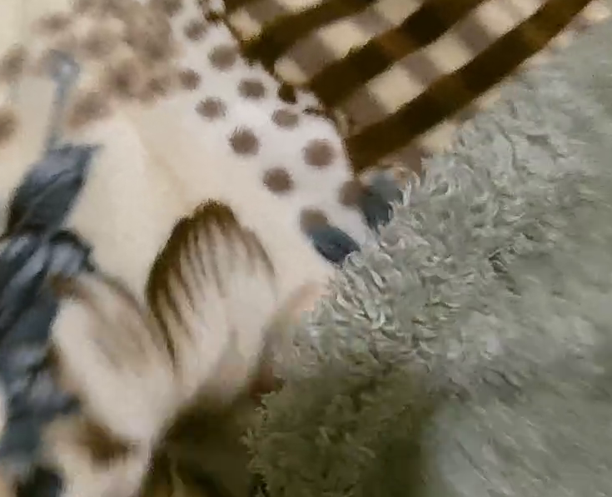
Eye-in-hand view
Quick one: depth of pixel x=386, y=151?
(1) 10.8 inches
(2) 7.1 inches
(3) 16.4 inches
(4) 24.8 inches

2

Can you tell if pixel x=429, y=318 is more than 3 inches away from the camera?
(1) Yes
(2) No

1

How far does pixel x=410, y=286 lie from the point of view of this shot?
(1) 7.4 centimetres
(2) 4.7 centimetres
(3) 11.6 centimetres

3

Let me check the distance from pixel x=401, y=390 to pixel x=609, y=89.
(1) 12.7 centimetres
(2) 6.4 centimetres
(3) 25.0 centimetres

1

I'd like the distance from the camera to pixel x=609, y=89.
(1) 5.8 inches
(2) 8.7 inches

1

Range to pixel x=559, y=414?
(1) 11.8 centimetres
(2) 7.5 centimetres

1

